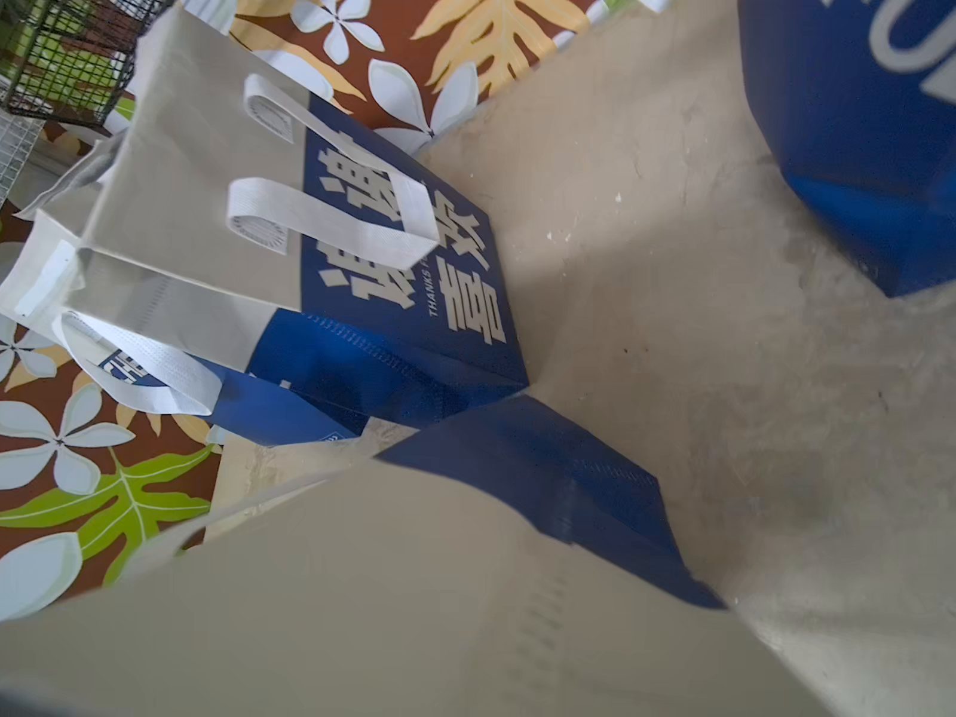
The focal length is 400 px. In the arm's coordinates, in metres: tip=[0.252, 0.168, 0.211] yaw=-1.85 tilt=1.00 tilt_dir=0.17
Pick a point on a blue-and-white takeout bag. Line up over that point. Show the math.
Blue-and-white takeout bag: at (299, 260)
Going straight down, the gripper lands at: (698, 557)
Gap right in the image: about -0.146 m
Gap up in the image: about 0.143 m
Image right, in the arm's axes = (cos(yaw), sin(yaw)) = (cos(-1.85), sin(-1.85)) = (-0.276, -0.961)
Image up, in the arm's axes = (-sin(yaw), cos(yaw)) = (0.961, -0.276)
Move = gap right * image right + gap up * image up = -0.146 * (-0.276, -0.961) + 0.143 * (0.961, -0.276) = (0.178, 0.101) m
Goal = tip + move = (0.252, 0.168) + (0.178, 0.101) = (0.430, 0.269) m
Distance to move = sqrt(0.178^2 + 0.101^2) = 0.205 m
Lined up before the move (within 0.02 m)? 0.205 >= 0.02, so no
